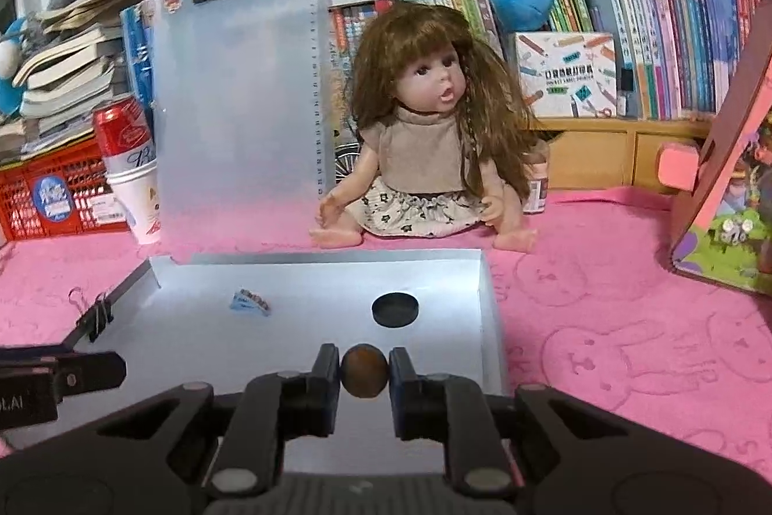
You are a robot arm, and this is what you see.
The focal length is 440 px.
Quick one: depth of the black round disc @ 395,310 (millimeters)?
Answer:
Looks like 306 mm.
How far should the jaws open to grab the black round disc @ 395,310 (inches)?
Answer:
Somewhere near 1.3 in.
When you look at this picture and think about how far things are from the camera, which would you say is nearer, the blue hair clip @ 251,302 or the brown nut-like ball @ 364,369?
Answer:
Closer: the brown nut-like ball
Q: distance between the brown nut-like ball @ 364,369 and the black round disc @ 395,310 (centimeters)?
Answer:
Looks like 18.0 cm.
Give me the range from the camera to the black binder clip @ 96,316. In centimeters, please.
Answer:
It's roughly 29.6 cm from the lens.
